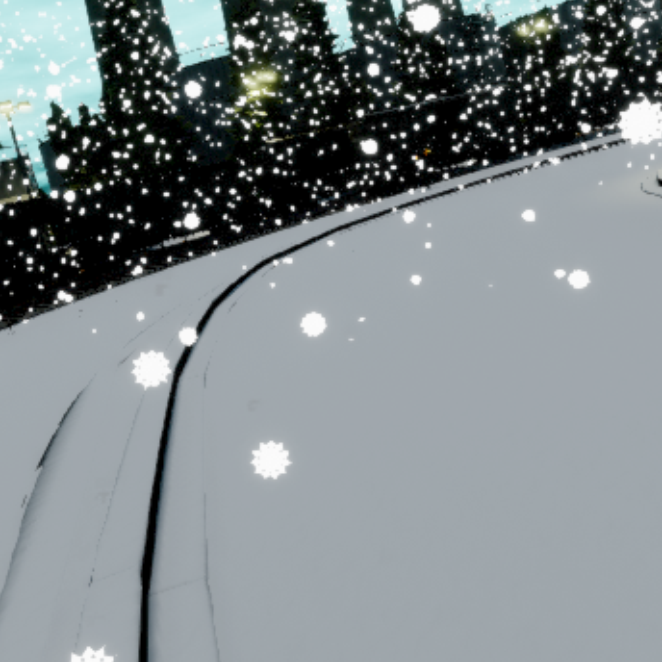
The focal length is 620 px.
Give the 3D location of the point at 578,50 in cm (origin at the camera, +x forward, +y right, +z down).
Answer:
(6491, 2640, -3019)

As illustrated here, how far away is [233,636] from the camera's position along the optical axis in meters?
3.95

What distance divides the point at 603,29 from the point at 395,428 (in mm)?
63160

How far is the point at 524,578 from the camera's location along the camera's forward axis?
12.9 feet

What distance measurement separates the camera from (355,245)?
65.8 ft

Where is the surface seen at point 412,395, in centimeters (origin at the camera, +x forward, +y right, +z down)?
(689, 84, 63)

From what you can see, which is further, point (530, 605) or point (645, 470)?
point (645, 470)

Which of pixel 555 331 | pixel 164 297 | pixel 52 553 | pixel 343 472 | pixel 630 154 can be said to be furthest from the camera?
pixel 630 154

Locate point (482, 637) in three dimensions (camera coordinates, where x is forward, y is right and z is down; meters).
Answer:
(3.60, 0.75, 1.54)

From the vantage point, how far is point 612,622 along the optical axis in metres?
3.54

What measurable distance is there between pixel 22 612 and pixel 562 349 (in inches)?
226

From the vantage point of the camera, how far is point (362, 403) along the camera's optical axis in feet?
22.9

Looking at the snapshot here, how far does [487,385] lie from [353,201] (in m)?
30.5

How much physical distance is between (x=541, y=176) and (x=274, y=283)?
17816 mm

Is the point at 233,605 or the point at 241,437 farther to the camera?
the point at 241,437

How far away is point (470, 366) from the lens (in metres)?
7.32

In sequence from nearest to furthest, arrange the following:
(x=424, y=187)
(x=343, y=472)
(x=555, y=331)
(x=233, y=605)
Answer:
(x=233, y=605) → (x=343, y=472) → (x=555, y=331) → (x=424, y=187)

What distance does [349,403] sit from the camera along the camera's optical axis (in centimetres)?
707

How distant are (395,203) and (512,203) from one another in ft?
30.9

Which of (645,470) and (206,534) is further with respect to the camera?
(206,534)

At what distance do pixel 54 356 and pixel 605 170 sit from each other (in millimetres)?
21377

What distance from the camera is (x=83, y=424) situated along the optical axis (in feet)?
24.0

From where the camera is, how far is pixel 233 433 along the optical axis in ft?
22.7
